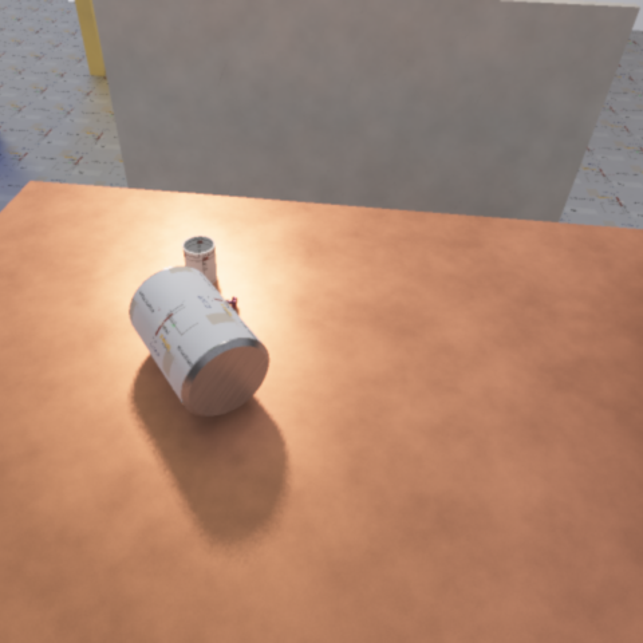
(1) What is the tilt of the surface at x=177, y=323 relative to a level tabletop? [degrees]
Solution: 29
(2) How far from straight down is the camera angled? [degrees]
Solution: 48
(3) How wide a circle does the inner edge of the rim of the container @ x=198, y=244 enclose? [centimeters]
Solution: 2.9
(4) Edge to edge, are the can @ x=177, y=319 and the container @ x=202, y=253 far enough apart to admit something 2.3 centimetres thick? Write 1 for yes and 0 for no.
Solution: 1
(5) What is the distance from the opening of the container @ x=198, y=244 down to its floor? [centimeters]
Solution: 3.7
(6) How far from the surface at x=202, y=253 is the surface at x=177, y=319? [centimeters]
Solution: 13.1
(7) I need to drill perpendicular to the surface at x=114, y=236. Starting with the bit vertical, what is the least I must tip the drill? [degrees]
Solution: 0
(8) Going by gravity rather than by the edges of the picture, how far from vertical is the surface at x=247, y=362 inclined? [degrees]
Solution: 0
